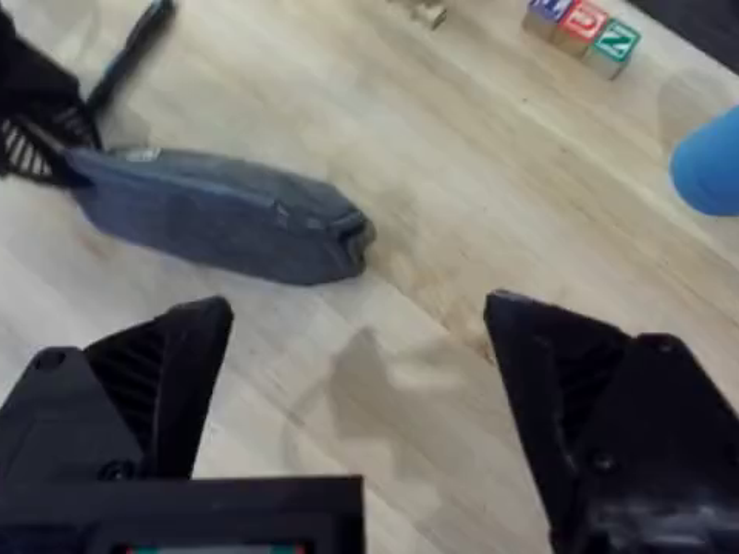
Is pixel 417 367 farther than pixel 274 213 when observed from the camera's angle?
Yes

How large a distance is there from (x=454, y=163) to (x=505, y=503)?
27.5 centimetres

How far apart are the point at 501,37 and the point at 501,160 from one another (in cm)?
10.9

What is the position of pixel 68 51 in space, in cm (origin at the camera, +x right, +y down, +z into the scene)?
(-27.0, -20.3, 49.5)

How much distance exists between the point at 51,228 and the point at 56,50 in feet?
0.538

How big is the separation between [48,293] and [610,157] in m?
0.484

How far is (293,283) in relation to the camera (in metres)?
0.452

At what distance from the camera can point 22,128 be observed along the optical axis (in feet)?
1.258

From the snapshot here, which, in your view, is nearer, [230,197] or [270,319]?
[230,197]

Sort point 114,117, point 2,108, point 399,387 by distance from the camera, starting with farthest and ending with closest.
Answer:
point 114,117, point 399,387, point 2,108

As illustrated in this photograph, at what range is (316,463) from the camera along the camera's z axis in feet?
1.475

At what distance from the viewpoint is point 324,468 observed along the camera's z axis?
0.449 meters

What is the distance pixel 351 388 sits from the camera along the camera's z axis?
0.454 metres

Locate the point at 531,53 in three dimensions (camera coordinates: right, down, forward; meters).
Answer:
(0.138, -0.191, 0.479)

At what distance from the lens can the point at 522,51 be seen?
48.0 centimetres

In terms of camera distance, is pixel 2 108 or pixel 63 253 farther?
pixel 63 253

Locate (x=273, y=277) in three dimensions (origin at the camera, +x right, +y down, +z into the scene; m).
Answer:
(-0.077, 0.001, 0.449)

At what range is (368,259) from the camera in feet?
1.526

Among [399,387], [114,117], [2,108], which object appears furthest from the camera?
[114,117]

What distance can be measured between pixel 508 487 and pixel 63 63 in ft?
1.717

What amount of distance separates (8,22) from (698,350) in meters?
0.556

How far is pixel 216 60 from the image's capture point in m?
0.488

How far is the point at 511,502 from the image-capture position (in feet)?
1.450
